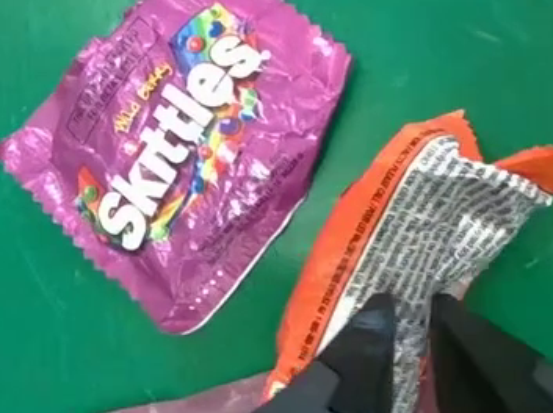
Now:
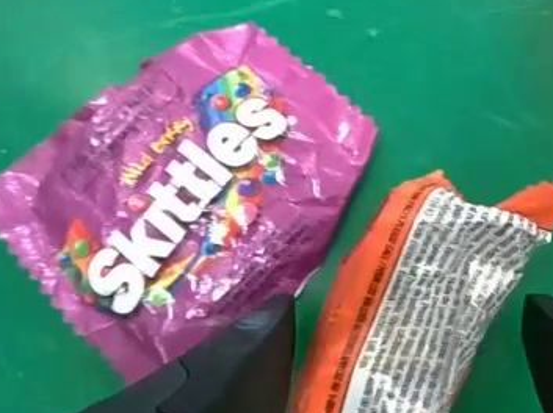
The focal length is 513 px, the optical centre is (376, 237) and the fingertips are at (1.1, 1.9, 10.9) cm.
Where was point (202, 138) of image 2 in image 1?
[182, 81]
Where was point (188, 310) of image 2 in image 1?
[185, 244]
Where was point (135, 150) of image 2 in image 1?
[124, 99]
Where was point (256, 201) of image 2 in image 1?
[237, 138]
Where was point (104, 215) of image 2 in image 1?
[105, 161]
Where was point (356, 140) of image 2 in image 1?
[330, 69]
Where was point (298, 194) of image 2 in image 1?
[276, 129]
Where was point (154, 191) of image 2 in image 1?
[145, 136]
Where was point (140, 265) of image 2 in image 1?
[140, 205]
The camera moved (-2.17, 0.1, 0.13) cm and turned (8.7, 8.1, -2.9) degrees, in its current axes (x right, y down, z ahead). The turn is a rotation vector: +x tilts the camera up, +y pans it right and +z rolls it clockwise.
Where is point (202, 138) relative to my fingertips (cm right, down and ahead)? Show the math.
Same point in image 1: (182, 81)
Lens distortion: small
Corrected for the turn = (182, 81) rotated by (-8.7, -8.1, 2.9) degrees = (109, 144)
Parallax in x = 109 - 202 = -93 px
Pixels from centre = 109 - 376 = -267 px
Depth = (focal length * move right - pixels from centre * move ahead) / parallax = (513 * (-2.17) - (-267) * 0.13) / (-93) = (-1113.21 - (-34.71)) / (-93) = -1078.5 / (-93) = 11.6 cm
Right of the camera = (x - centre x) * depth / focal length = (202 - 376) * 11.6 / 513 = -3.9 cm
Down from the camera = (y - centre y) * depth / focal length = (138 - 237) * 11.6 / 513 = -2.2 cm
From the fingertips = (right, down, depth) - fingertips = (-3.9, -2.2, 11.6) - (1.1, 1.9, 10.9) = (-5.0, -4.1, 0.7) cm
Between the fingers? no
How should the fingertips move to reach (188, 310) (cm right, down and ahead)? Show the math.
Same point in image 1: (185, 244)
Lens distortion: small
Corrected for the turn = (185, 244) rotated by (-8.7, -8.1, 2.9) degrees = (92, 313)
Parallax in x = 92 - 188 = -96 px
Pixels from centre = 92 - 376 = -284 px
Depth = (focal length * move right - pixels from centre * move ahead) / parallax = (513 * (-2.17) - (-284) * 0.13) / (-96) = (-1113.21 - (-36.92)) / (-96) = -1076.29 / (-96) = 11.2 cm
Right of the camera = (x - centre x) * depth / focal length = (188 - 376) * 11.2 / 513 = -4.1 cm
Down from the camera = (y - centre y) * depth / focal length = (310 - 237) * 11.2 / 513 = 1.6 cm
From the fingertips = (right, down, depth) - fingertips = (-4.1, 1.6, 11.2) - (1.1, 1.9, 10.9) = (-5.2, -0.3, 0.3) cm
Between the fingers? no
